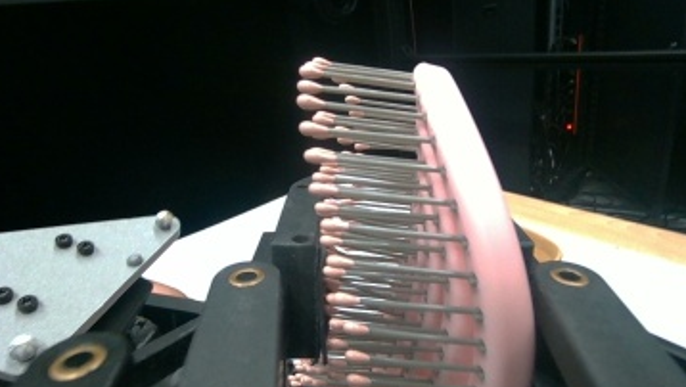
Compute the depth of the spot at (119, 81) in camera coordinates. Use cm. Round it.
101
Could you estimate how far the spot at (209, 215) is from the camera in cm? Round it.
125
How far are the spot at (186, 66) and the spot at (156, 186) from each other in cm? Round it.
33
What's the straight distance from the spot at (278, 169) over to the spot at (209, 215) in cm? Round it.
26
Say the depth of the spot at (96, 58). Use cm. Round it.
97
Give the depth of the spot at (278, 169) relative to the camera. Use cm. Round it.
135
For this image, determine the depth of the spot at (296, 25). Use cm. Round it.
126
